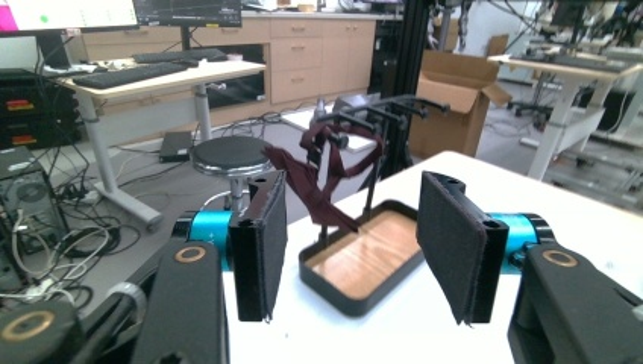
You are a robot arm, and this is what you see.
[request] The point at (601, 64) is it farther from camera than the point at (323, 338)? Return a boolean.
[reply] true
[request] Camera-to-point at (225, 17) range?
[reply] around 174 centimeters
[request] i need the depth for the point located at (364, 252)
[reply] around 43 centimeters
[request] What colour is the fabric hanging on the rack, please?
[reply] The fabric is dark maroon.
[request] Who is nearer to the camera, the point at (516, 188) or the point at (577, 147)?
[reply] the point at (516, 188)
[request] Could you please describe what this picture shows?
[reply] The picture shows a robot gripper's two jaws in front of a white table, where a dark-rimmed tray sits beside a black rack with a piece of fabric hanging on it, in a cluttered lab or office with desks, monitors and cables.
